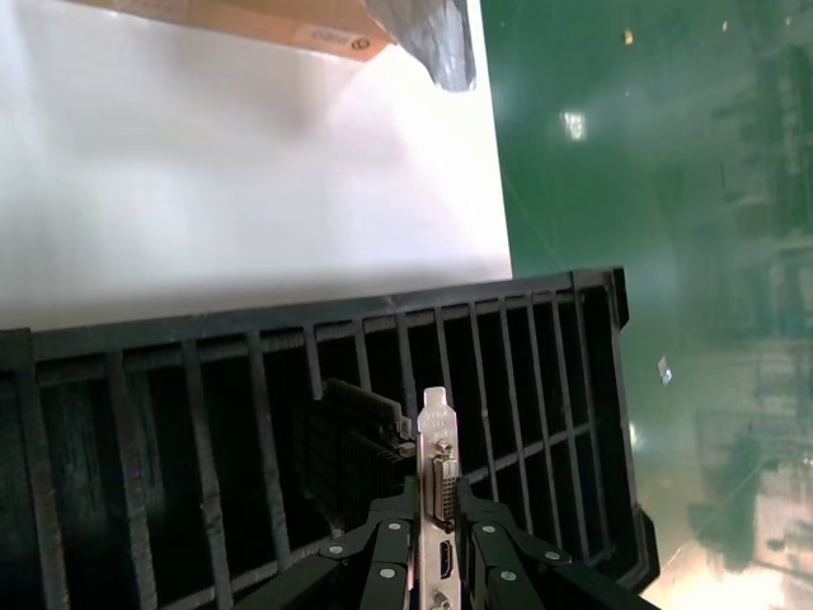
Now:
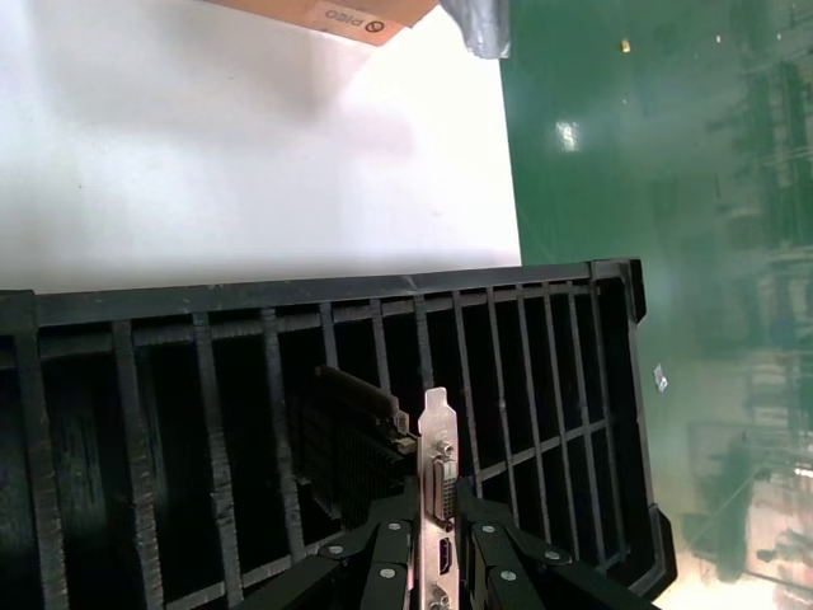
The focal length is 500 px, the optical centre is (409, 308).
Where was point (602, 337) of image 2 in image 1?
[586, 343]
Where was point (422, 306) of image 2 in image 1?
[404, 322]
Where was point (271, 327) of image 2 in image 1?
[256, 348]
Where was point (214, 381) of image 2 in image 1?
[202, 402]
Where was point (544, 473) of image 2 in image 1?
[527, 477]
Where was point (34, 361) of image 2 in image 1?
[33, 392]
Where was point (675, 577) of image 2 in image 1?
[657, 575]
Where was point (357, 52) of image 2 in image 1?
[345, 69]
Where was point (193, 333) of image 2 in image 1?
[182, 357]
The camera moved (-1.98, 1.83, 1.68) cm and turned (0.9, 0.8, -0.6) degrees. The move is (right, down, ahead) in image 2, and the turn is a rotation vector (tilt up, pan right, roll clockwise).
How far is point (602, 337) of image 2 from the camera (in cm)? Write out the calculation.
Match in image 1: (586, 343)
Lens distortion: small
Without the rotation = (586, 343) rotated by (-0.9, -0.8, 0.6) degrees = (578, 353)
Disparity in x = 578 - 602 = -24 px
Pixels from centre = 578 - 409 = 169 px
Depth = (focal length × move right - pixels from centre × move ahead) / disparity = (500 × (-1.98) - 169 × 1.68) / (-24) = (-990 - 283.92) / (-24) = -1273.92 / (-24) = 53.1 cm
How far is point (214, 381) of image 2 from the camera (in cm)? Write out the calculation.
Match in image 1: (202, 402)
Lens distortion: small
Without the rotation = (202, 402) rotated by (-0.9, -0.8, 0.6) degrees = (192, 409)
Disparity in y = 409 - 381 = 28 px
Pixels from centre = 409 - 308 = 101 px
Depth = (focal length × move down - pixels from centre × move ahead) / disparity = (500 × 1.83 - 101 × 1.68) / 28 = (915 - 169.68) / 28 = 745.32 / 28 = 26.6 cm
